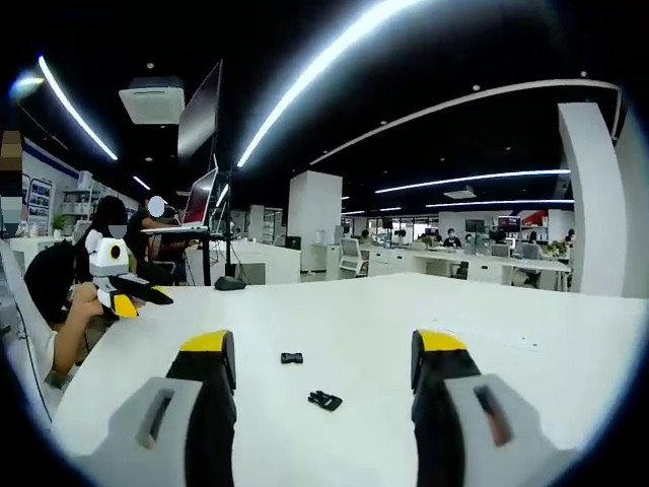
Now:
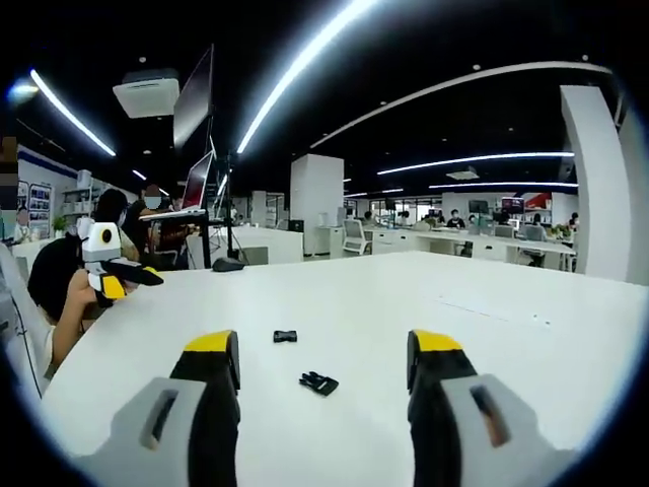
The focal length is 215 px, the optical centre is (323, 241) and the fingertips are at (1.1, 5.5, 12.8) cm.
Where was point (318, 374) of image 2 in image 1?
[324, 393]
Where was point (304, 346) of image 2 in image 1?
[310, 367]
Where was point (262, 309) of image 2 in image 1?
[265, 330]
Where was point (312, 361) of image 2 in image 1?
[317, 380]
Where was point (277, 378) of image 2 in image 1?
[284, 396]
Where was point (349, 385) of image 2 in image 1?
[351, 401]
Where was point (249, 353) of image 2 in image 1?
[256, 373]
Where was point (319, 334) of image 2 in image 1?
[322, 354]
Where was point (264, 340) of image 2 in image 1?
[271, 361]
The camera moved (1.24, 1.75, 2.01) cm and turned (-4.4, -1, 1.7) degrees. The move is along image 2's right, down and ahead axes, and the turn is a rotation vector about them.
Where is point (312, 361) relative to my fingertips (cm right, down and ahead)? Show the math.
In image 1: (317, 380)
Lens distortion: significant, but it mostly cancels in the depth
Without the rotation = (317, 380) rotated by (4.4, 1, -1.7) degrees = (325, 358)
Disparity in x = 325 - 312 = 13 px
Pixels from centre = 325 - 323 = 2 px
Depth = (focal length * move right - pixels from centre * move ahead) / disparity = (215 * 1.24 - 2 * 2.01) / 13 = (266.6 - 4.02) / 13 = 262.58 / 13 = 20.2 cm
Right of the camera ≈ -1.2 cm
Down from the camera ≈ 12.8 cm
Offset = (right, down, depth) - fingertips = (-1.2, 12.8, 20.2) - (1.1, 5.5, 12.8) = (-2.3, 7.3, 7.4) cm
Between the fingers? no
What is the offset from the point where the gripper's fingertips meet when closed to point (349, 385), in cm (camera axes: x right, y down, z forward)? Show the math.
In image 1: (351, 401)
Lens distortion: too large to triangulate
Estimated depth ≈ 15.7 cm
Right of the camera ≈ 2.2 cm
Down from the camera ≈ 12.7 cm
Offset = (right, down, depth) - fingertips = (2.2, 12.7, 15.7) - (1.1, 5.5, 12.8) = (1.1, 7.2, 2.9) cm
Between the fingers? no
